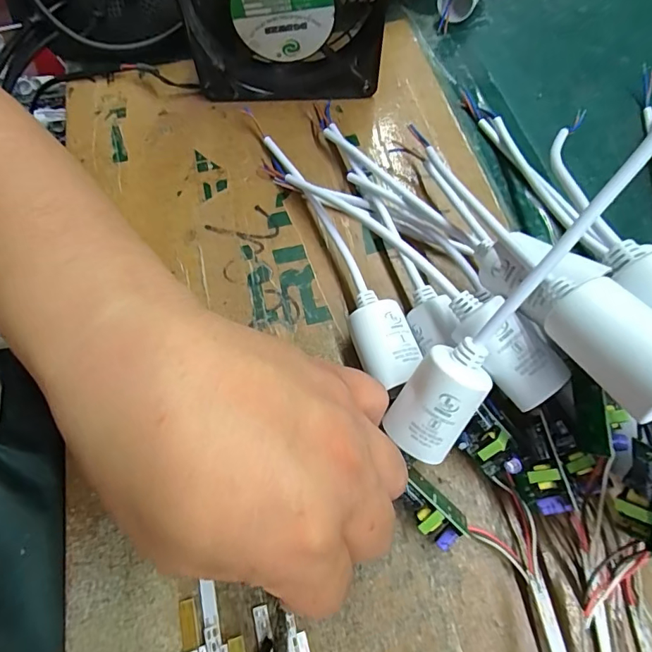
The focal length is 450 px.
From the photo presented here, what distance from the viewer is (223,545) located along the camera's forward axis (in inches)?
4.79

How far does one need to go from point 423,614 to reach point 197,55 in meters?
0.333

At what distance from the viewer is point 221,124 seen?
30.3cm

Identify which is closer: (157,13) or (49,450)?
(49,450)

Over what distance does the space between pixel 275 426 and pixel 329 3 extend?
0.245 metres

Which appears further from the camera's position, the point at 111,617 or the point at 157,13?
the point at 157,13

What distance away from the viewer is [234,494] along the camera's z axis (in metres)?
0.121

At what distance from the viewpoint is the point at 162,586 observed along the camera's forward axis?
198 mm

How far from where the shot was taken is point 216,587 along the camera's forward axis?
0.647 feet

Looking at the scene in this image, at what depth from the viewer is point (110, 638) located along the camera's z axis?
19.1cm

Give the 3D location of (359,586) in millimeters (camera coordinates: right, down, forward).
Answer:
(14, 112, 197)

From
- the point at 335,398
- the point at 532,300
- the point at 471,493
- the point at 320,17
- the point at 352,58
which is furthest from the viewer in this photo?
the point at 352,58

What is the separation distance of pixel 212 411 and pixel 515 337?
0.404ft

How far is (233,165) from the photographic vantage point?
28.8cm

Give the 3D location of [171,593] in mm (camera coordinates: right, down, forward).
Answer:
(-67, 116, 197)

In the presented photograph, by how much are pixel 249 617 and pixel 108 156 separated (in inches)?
11.04

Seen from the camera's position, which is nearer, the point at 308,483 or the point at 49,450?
the point at 308,483

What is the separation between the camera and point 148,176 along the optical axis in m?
0.284

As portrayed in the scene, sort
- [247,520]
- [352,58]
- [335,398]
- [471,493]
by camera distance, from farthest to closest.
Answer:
[352,58], [471,493], [335,398], [247,520]

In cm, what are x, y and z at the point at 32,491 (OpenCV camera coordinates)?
(-13.4, 7.5, 20.3)

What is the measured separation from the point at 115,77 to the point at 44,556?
0.311m

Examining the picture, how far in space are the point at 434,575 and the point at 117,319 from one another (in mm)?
168

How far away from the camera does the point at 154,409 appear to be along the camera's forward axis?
12.4 centimetres
